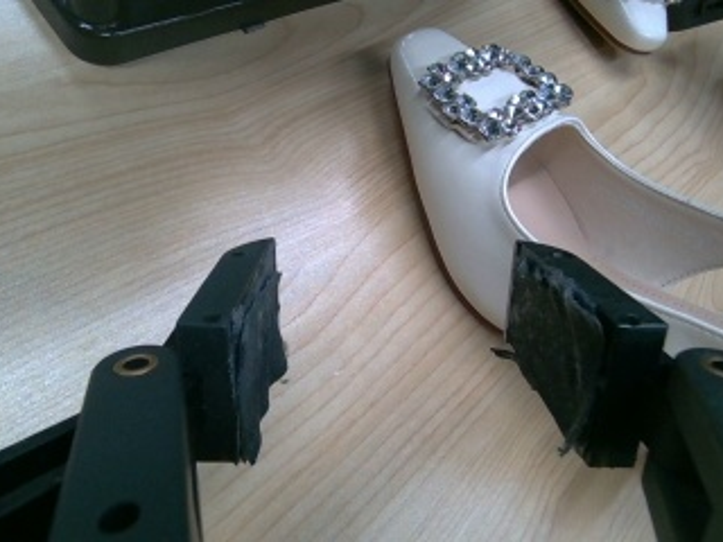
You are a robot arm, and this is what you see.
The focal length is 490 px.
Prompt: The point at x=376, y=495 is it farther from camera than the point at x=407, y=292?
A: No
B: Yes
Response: A: No

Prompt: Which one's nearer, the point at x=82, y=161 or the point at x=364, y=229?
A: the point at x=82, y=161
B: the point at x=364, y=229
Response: A: the point at x=82, y=161

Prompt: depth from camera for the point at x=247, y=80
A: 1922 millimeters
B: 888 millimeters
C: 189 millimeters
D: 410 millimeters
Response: C: 189 millimeters

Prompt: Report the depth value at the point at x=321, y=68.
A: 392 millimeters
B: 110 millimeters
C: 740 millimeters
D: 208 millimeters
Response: D: 208 millimeters

